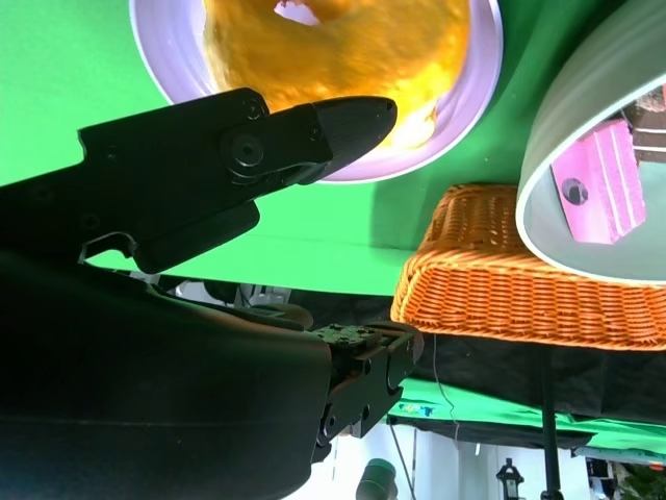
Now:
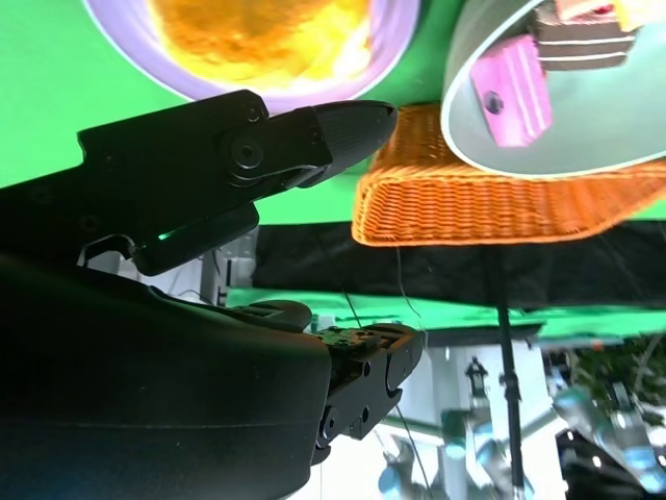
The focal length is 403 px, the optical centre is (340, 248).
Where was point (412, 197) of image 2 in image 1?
[462, 282]
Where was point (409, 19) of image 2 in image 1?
[485, 91]
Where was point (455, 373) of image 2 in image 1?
[485, 473]
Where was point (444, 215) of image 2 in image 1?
[496, 305]
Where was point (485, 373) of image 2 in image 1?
[520, 480]
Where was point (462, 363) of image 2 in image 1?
[494, 462]
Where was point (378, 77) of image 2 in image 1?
[441, 150]
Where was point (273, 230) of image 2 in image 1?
[305, 295]
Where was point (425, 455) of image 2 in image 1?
out of view
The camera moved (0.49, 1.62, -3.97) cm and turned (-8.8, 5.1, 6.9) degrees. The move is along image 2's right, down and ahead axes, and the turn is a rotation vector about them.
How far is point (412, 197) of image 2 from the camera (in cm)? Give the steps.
In image 1: (462, 282)
Lens distortion: small
Without the rotation = (462, 282) rotated by (8.8, -5.1, -6.9) degrees = (423, 208)
Parallax in x = 423 - 412 = 11 px
Pixels from centre = 423 - 340 = 83 px
Depth = (focal length * move right - pixels from centre * move ahead) / parallax = (403 * 0.49 - 83 * (-3.97)) / 11 = (197.47 - (-329.51)) / 11 = 526.98 / 11 = 47.9 cm
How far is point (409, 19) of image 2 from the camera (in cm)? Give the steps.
In image 1: (485, 91)
Lens distortion: small
Without the rotation = (485, 91) rotated by (8.8, -5.1, -6.9) degrees = (431, 5)
Parallax in x = 431 - 409 = 22 px
Pixels from centre = 431 - 340 = 91 px
Depth = (focal length * move right - pixels from centre * move ahead) / parallax = (403 * 0.49 - 91 * (-3.97)) / 22 = (197.47 - (-361.27)) / 22 = 558.74 / 22 = 25.4 cm
